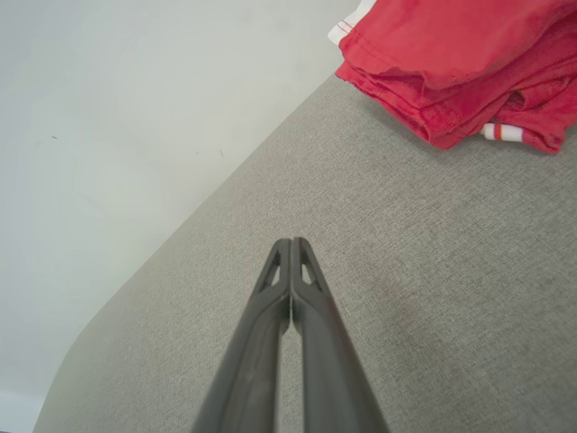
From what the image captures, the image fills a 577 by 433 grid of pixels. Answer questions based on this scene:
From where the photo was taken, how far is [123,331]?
0.385 metres

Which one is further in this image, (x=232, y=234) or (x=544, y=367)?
(x=232, y=234)

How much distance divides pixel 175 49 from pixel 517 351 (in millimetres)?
621

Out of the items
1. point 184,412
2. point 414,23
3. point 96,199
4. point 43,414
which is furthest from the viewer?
point 96,199

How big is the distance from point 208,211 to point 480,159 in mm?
345

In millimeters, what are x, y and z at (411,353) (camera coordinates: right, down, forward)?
(62, 69, 138)

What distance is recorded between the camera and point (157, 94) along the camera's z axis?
0.567 metres

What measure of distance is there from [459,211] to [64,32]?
2.131ft

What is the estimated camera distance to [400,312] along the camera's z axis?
0.151 meters

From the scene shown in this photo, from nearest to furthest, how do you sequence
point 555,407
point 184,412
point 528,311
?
point 555,407 → point 528,311 → point 184,412

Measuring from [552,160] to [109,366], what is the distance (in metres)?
0.464

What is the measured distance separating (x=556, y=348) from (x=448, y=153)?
0.121 meters

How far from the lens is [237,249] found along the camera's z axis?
0.289m

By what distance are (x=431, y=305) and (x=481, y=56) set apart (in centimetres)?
12.2

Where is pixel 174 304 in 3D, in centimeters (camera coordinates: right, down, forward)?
(-12.5, 9.6, 31.9)

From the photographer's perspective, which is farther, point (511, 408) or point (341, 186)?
point (341, 186)

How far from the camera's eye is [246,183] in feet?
1.251

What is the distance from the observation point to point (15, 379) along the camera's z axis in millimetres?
922

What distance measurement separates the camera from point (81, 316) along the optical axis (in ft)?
2.685

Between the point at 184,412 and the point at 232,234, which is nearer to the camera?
the point at 184,412

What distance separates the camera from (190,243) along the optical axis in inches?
15.53

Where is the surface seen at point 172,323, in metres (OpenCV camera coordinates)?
(-0.119, 0.110, 0.298)

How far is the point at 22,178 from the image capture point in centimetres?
61.3
